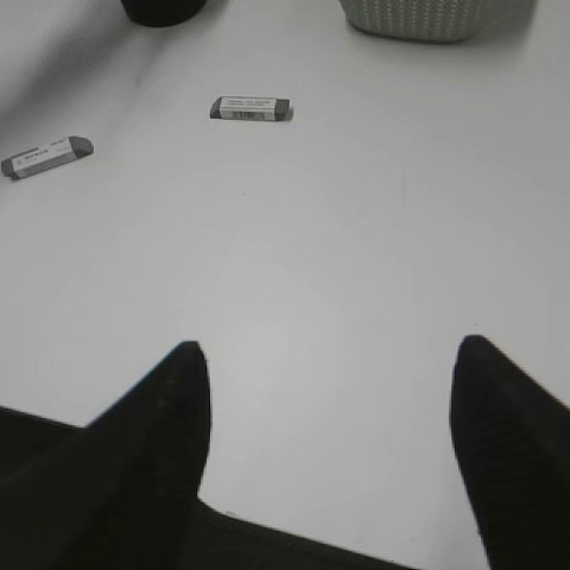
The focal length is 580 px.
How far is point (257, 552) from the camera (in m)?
0.31
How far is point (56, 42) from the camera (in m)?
0.52
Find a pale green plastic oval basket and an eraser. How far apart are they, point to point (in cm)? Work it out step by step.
Pale green plastic oval basket: pixel (424, 20), depth: about 47.0 cm
Eraser: pixel (63, 151), depth: about 44.2 cm
Gap across the image: about 29.7 cm
Depth gap = 47.0 - 44.2 = 2.8 cm
Straight-line distance = sqrt(gap across the image^2 + depth gap^2) = sqrt(29.7^2 + 2.8^2) = 29.8 cm
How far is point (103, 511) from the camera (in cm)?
6.9
